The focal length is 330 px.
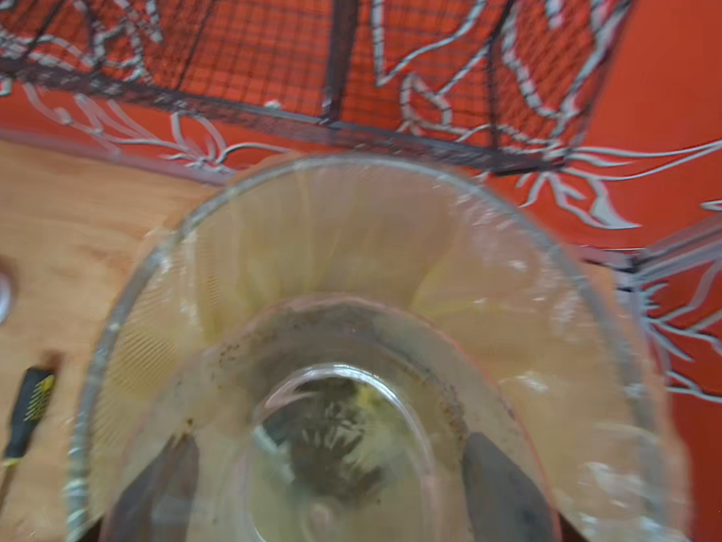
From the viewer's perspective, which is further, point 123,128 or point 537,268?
point 123,128

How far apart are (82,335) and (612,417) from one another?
0.526 metres

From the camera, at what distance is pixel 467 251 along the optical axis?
8.51 inches

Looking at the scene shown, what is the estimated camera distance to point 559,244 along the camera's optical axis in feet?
0.622

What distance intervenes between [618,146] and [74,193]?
70.7 cm

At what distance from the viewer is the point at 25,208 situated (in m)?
0.436

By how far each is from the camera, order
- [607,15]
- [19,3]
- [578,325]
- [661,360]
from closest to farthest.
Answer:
[578,325]
[607,15]
[19,3]
[661,360]

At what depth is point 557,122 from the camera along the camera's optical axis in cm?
35.7

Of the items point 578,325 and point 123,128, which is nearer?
point 578,325

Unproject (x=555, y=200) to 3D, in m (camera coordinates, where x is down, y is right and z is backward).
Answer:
(-0.089, 0.258, -0.468)

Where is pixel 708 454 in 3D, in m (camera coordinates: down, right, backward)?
(0.198, 0.400, -0.427)

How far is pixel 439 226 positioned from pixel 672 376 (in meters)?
0.489

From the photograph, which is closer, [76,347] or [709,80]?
[709,80]

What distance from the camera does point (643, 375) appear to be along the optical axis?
166mm

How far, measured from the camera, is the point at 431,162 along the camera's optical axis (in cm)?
20.0

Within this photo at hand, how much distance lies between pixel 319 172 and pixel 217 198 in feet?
0.198

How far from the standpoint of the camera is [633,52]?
28.8cm

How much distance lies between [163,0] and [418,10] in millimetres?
232

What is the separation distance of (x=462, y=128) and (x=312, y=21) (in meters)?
0.189

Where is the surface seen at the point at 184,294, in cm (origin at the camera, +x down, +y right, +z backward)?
(1.2, -9.9, -17.6)

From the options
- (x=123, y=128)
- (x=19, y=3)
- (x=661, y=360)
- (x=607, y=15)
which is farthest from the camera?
(x=661, y=360)

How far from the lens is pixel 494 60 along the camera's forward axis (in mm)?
305

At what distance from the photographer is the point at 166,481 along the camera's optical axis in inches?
1.99
